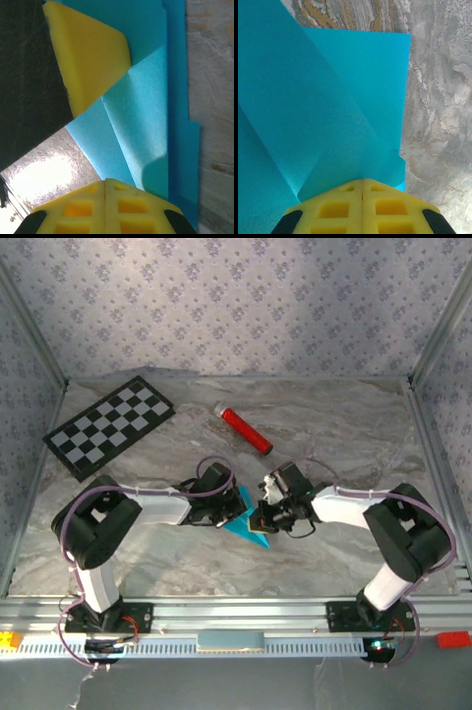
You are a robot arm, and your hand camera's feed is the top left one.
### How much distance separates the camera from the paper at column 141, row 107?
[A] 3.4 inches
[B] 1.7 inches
[A]

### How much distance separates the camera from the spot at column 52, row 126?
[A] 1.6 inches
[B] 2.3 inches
[B]

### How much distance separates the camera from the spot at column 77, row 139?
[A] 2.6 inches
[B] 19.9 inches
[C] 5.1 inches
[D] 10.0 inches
[C]

